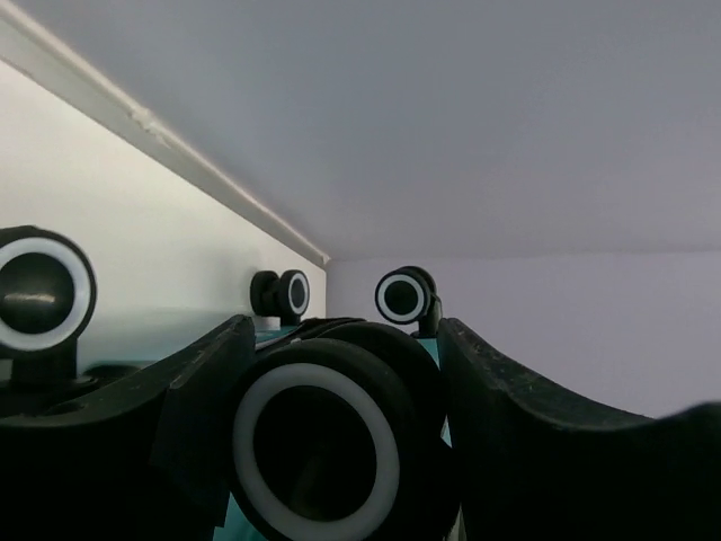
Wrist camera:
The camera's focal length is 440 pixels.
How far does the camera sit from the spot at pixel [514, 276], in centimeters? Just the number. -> 78.8
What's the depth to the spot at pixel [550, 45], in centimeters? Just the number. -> 25.2
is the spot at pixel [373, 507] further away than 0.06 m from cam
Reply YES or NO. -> YES
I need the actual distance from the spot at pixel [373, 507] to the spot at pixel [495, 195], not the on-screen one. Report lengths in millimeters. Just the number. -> 455
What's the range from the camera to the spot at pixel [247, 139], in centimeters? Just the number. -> 37.9
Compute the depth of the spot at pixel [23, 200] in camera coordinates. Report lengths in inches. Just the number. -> 8.8
